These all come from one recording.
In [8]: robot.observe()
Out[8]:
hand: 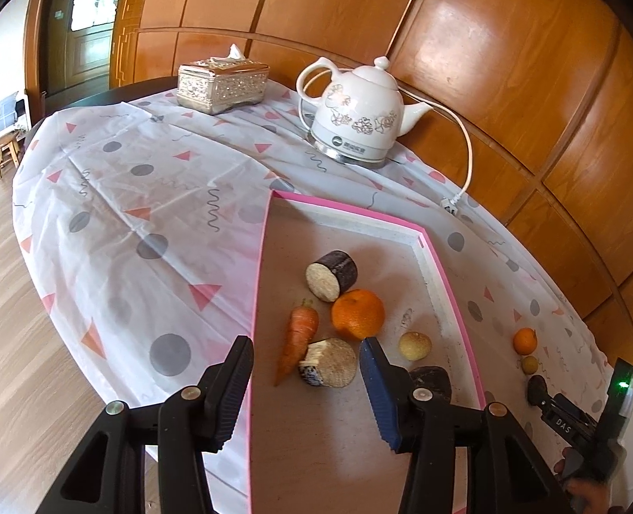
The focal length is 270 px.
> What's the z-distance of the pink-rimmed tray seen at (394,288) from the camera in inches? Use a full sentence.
The camera depth at the pink-rimmed tray seen at (394,288) is 10.2 inches.
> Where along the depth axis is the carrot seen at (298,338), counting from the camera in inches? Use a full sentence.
The carrot seen at (298,338) is at a depth of 6.9 inches.
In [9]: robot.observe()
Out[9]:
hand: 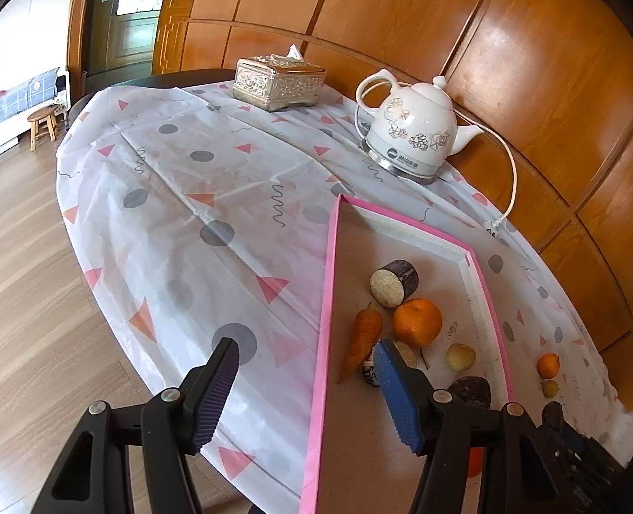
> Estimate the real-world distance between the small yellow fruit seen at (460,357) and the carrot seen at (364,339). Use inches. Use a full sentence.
The small yellow fruit seen at (460,357) and the carrot seen at (364,339) sit about 3.7 inches from each other.
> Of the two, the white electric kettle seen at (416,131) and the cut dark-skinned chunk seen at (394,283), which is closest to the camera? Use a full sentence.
For the white electric kettle seen at (416,131) versus the cut dark-skinned chunk seen at (394,283), closer to the camera is the cut dark-skinned chunk.
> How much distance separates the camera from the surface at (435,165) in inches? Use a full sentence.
The z-distance from the camera to the surface at (435,165) is 16.5 inches.
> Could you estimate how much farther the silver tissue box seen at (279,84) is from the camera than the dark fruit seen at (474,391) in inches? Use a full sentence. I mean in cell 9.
The silver tissue box seen at (279,84) is more remote from the camera than the dark fruit seen at (474,391) by 10.2 inches.
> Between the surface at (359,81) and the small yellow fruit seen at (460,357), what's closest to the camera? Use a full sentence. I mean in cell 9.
When the surface at (359,81) and the small yellow fruit seen at (460,357) are compared by distance to the camera, the closer is the small yellow fruit seen at (460,357).
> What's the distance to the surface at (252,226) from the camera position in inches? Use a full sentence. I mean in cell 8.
The surface at (252,226) has a depth from the camera of 10.2 inches.
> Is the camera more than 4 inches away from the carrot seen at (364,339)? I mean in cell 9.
Yes.
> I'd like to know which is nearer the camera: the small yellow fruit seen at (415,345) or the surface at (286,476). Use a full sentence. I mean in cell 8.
Weighing the small yellow fruit seen at (415,345) against the surface at (286,476) for camera distance, the nearer is the surface at (286,476).
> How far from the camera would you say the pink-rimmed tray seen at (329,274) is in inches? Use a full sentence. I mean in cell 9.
The range from the camera to the pink-rimmed tray seen at (329,274) is 7.7 inches.
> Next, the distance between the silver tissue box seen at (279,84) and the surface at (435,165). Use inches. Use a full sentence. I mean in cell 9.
A string stretched from the silver tissue box seen at (279,84) to the surface at (435,165) would measure 12.6 inches.
